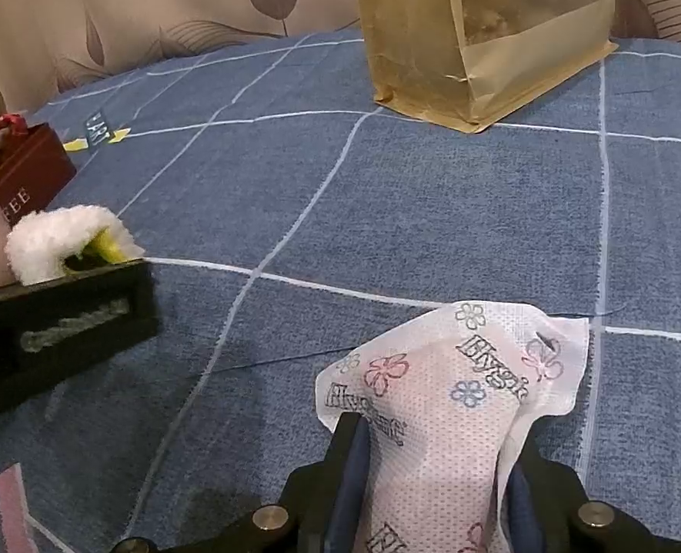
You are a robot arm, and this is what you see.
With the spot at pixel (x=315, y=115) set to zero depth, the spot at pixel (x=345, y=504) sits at -19.1 centimeters.
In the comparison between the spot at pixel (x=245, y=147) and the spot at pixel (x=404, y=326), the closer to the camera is the spot at pixel (x=404, y=326).
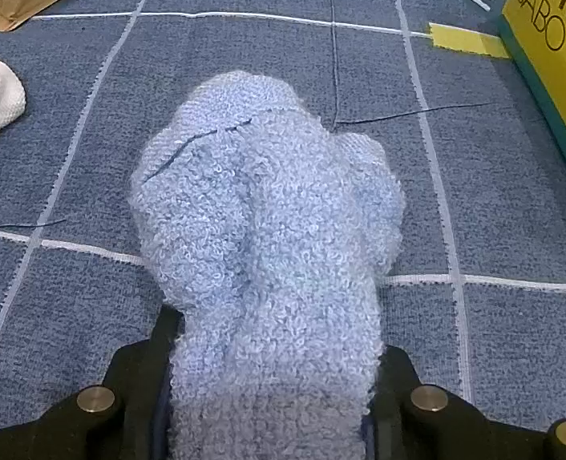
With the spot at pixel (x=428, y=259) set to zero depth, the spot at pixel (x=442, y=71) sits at 4.9 centimeters.
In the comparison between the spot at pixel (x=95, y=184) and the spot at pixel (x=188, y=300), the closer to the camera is the spot at pixel (x=188, y=300).
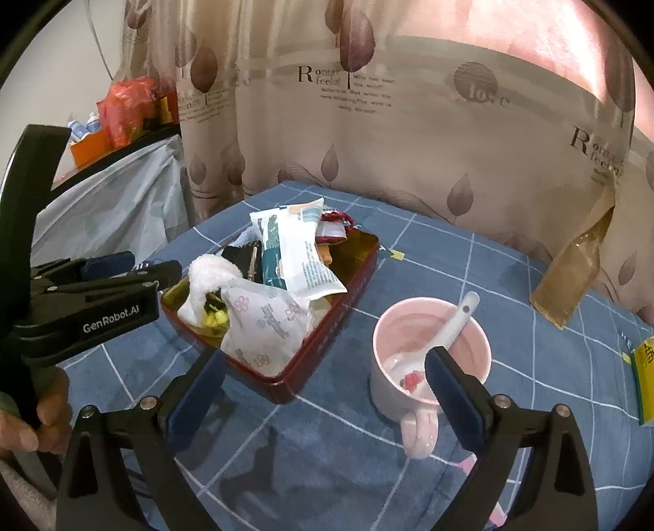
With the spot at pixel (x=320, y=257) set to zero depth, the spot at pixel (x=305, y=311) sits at -4.7 centimeters.
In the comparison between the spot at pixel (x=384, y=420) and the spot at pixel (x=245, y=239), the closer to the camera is the spot at pixel (x=384, y=420).
